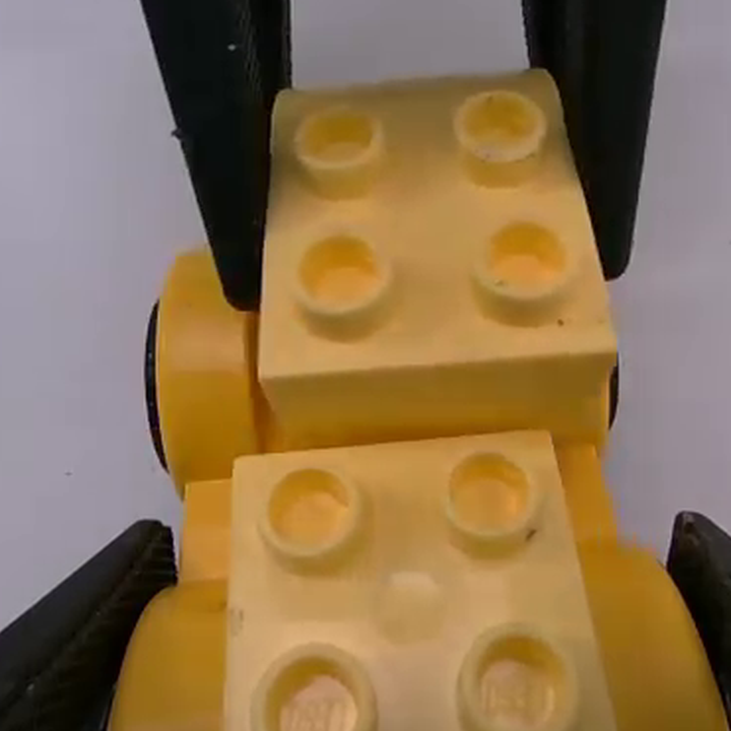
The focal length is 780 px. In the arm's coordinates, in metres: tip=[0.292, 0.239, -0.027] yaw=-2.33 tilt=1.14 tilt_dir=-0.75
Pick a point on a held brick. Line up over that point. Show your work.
Held brick: pixel (436, 253)
Going straight down, the gripper lands at: (419, 564)
Offset right in the picture ≈ 0.003 m
Offset up in the picture ≈ 0.019 m
Picture right, in the arm's axes = (cos(yaw), sin(yaw)) = (cos(-2.33), sin(-2.33)) = (-0.688, -0.725)
Picture up, in the arm's axes = (-sin(yaw), cos(yaw)) = (0.725, -0.688)
Move = offset right × picture right + offset up × picture up = 0.003 × (-0.688, -0.725) + 0.019 × (0.725, -0.688) = (0.012, -0.015) m
New position = tip + move = (0.292, 0.239) + (0.012, -0.015) = (0.304, 0.224) m
Length of the move = √(0.012² + (-0.015)²) = 0.019 m
Lined up already (within 0.02 m)? 0.019 < 0.02, so yes
